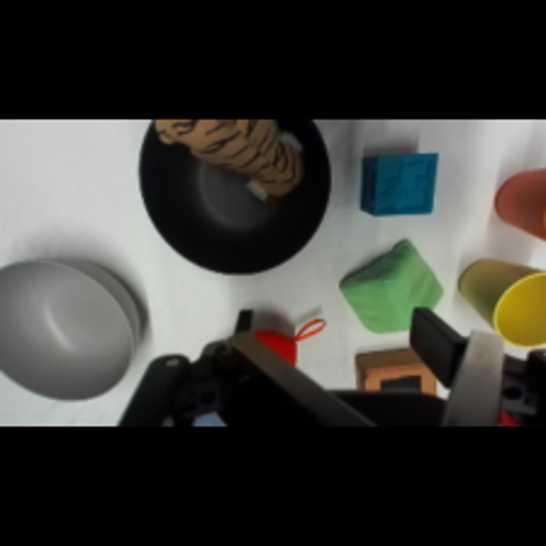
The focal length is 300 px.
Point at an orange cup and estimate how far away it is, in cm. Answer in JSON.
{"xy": [522, 201], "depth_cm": 28.2}
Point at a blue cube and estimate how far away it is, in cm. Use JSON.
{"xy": [405, 184], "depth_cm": 27.9}
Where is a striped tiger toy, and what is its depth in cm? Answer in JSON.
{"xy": [252, 149], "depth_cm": 24.3}
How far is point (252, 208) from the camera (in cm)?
33.7
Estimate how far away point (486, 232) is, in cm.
34.0
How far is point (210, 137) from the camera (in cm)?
23.0
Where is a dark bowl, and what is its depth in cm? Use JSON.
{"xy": [208, 215], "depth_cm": 33.7}
